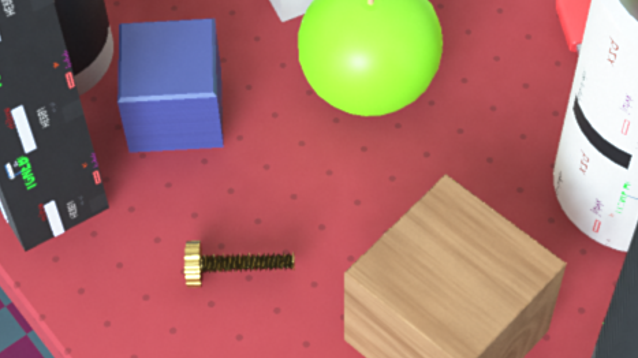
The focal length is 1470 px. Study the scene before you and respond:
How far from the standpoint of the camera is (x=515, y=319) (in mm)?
528

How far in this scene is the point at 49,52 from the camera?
51.9cm

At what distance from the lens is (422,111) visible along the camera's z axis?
0.642 m

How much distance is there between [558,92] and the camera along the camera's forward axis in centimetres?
64.6

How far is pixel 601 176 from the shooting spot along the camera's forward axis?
564 mm

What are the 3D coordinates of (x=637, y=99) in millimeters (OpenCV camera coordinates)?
(111, -28, 515)

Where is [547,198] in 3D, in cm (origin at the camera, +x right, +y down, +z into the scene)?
(9.6, 0.8, 61.8)

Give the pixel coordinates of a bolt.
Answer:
(228, 263)

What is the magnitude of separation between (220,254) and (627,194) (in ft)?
0.532

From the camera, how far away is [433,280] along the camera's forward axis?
0.534 m

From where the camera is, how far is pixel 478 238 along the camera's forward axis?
54.3 centimetres

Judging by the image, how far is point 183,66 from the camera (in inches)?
23.90
